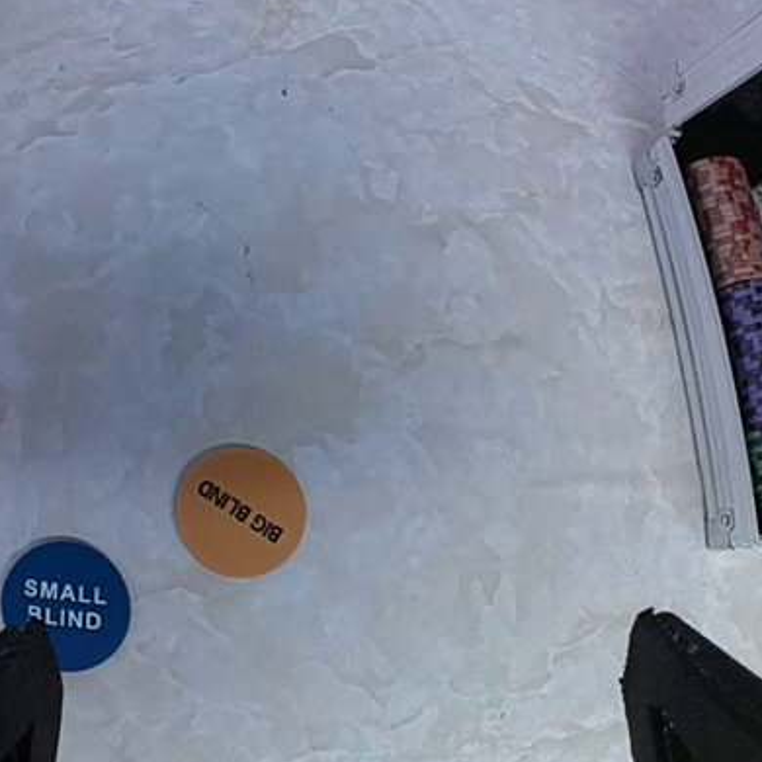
Does the width of the orange disc at column 239, row 501 exceed 0.024 m? Answer yes or no.
Yes

Could you estimate how far the orange disc at column 239, row 501 is from the camera (metres)?
0.25 m

